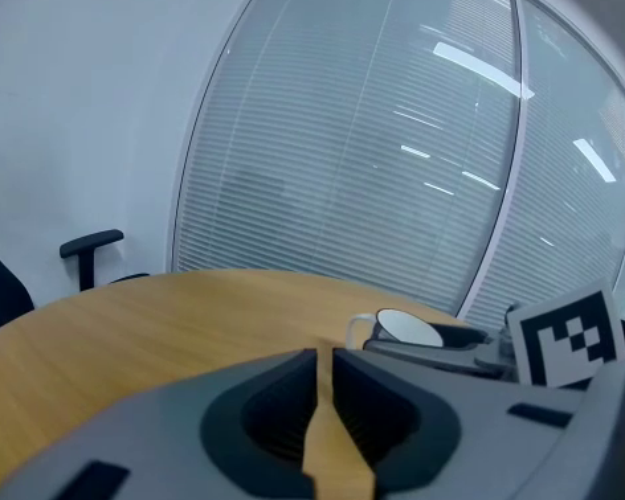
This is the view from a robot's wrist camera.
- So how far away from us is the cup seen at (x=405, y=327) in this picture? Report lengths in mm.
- 171 mm
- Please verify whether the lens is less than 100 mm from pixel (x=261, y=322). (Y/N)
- N
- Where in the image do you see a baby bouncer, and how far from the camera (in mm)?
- Not in the image
